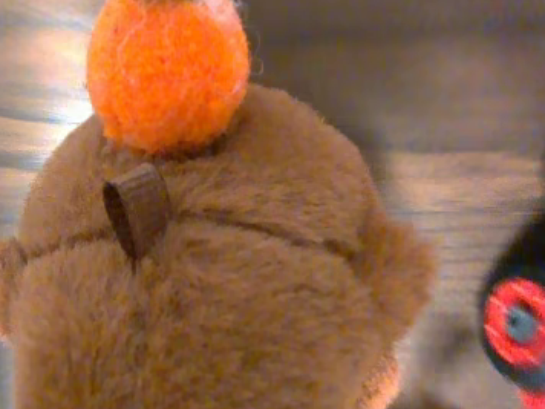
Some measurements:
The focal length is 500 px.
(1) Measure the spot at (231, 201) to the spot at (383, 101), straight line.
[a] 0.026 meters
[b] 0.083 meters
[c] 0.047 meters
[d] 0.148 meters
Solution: b
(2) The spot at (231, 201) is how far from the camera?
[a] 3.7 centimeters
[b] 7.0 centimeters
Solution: b
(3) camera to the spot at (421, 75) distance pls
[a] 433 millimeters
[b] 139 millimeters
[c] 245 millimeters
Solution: b
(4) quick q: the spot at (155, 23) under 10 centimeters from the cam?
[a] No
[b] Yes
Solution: b
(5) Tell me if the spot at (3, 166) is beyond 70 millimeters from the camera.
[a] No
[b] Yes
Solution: b
